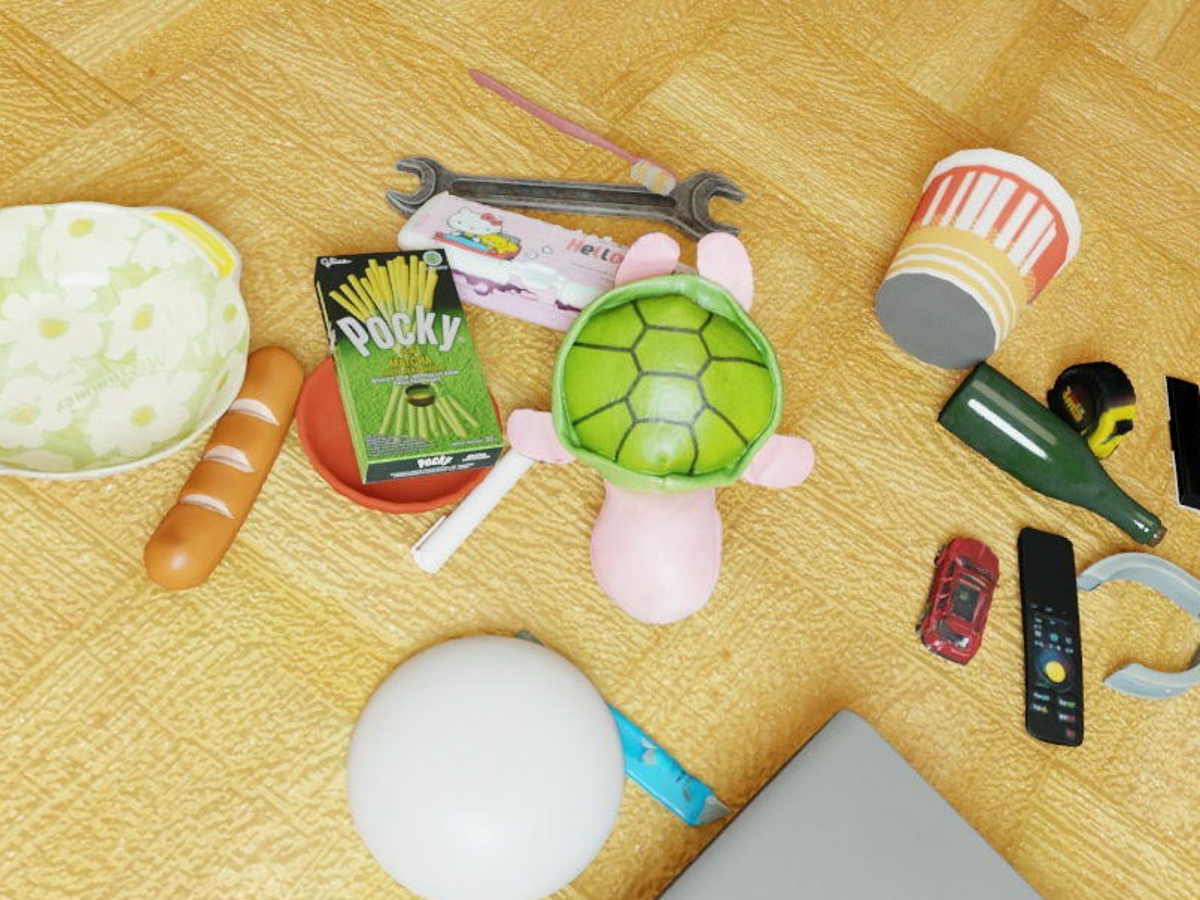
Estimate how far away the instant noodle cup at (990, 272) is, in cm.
100.6
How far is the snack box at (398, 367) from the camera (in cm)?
82.2
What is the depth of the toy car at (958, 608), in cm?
88.8
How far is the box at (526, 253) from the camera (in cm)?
90.4
